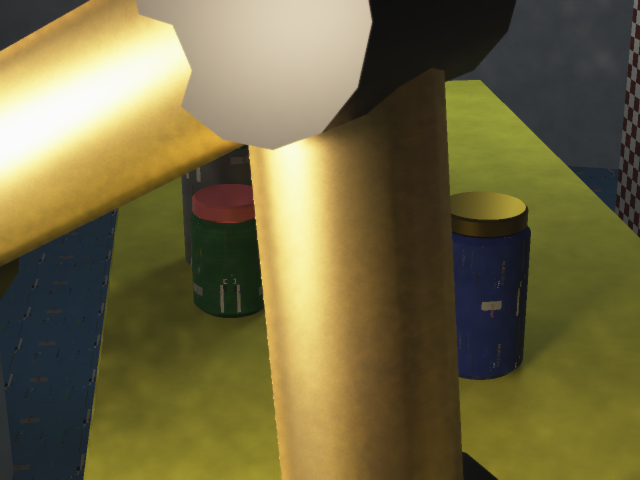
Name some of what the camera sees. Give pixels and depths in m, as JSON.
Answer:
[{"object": "jar", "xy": [489, 282], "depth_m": 0.907}]

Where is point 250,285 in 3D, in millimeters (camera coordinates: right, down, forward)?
(-60, 40, 1041)

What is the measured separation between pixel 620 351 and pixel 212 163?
397mm

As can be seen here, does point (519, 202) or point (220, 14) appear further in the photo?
point (519, 202)

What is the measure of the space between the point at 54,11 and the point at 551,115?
1.59 metres

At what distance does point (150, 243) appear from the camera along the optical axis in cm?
122.2

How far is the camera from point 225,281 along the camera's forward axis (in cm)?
103.4

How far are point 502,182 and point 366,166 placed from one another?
980mm

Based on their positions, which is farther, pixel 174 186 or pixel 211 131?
pixel 174 186

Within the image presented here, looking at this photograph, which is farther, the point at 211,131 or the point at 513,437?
the point at 513,437

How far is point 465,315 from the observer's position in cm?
92.0

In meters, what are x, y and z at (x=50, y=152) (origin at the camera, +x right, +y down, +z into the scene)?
(-0.103, -0.034, 0.459)

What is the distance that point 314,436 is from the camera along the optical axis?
0.48 metres

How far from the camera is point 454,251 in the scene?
0.91 meters

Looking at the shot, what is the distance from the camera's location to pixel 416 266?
0.46 m

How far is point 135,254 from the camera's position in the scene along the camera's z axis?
1.19 meters

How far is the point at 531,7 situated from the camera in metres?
3.46

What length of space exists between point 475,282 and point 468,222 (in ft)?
0.15
